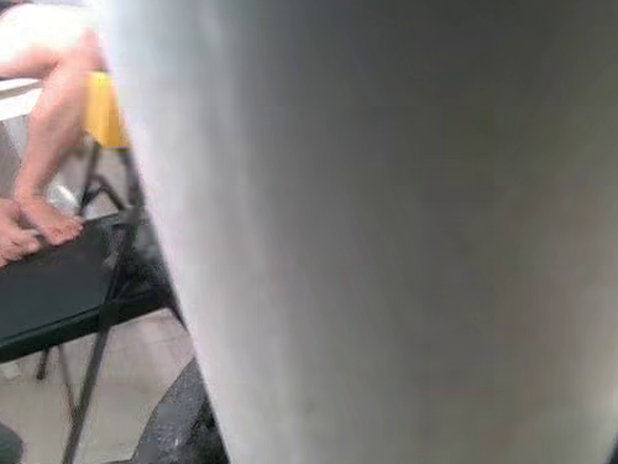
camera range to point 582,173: 1.7 in.
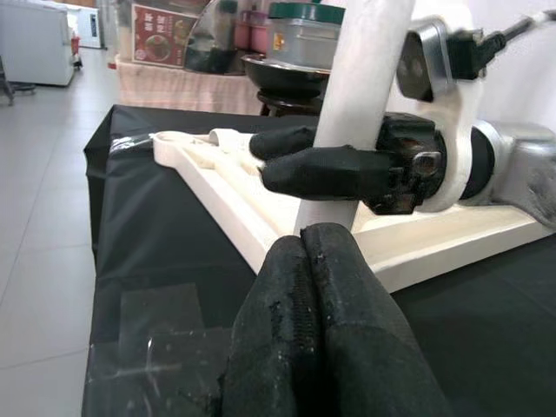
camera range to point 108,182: 15.4 in.
